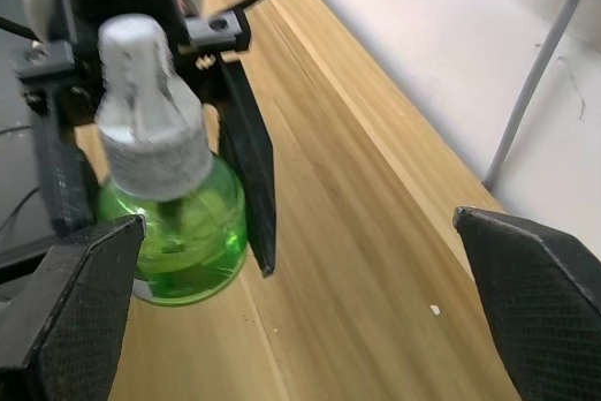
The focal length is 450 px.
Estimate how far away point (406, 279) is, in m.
0.289
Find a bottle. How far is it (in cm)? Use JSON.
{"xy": [167, 179], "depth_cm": 11.6}
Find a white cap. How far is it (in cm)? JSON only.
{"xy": [150, 121], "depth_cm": 10.4}
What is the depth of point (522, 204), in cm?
32.3
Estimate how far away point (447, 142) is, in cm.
38.6
